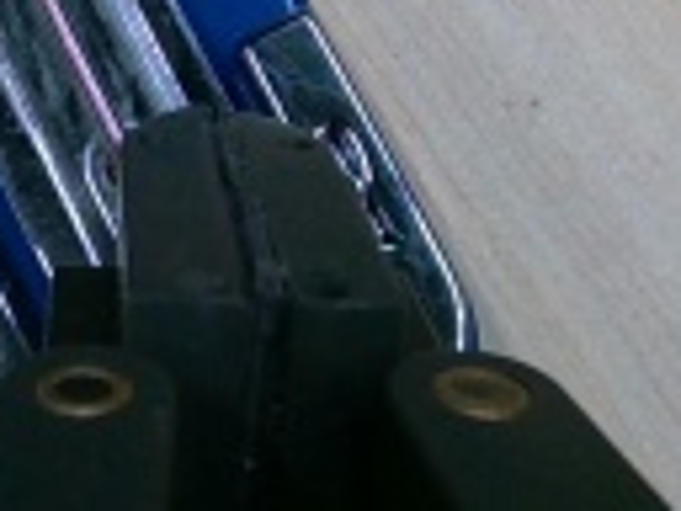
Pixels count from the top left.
Q: Which is more close to camera, point (614,332) or point (391,439)?
A: Point (391,439)
Q: Between point (561,353) and point (391,439), what's the distance? A rough figure will do. Don't use digits.
A: Eighty-one millimetres
Q: Depth of point (561,353) from the viewer? A rough figure will do. Don't use digits.
A: One hundred forty-six millimetres
Q: What's the z-distance of point (263,34) from the camera? A rough figure will do. Don't use digits.
A: One hundred thirty-two millimetres
Q: What distance separates point (566,327) from the camera? A rough figure will do. Don't use digits.
A: One hundred forty-seven millimetres
Q: What's the distance to point (375,338) from the camera position? A rough figure will do. Don't use digits.
A: Seventy-one millimetres
Q: How far back from the lens is point (465,119)? A rough figure will do. Don't use digits.
A: One hundred forty-eight millimetres
